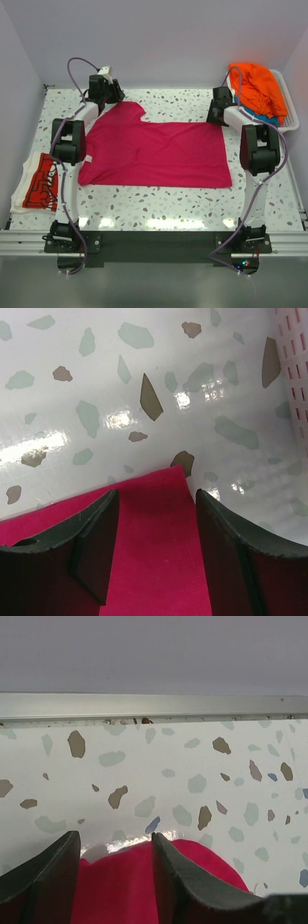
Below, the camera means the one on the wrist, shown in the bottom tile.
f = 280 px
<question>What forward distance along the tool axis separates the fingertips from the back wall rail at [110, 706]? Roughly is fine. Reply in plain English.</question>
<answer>Measured along the approach axis, the fingertips are short of the back wall rail at [110, 706] by 5 inches.</answer>
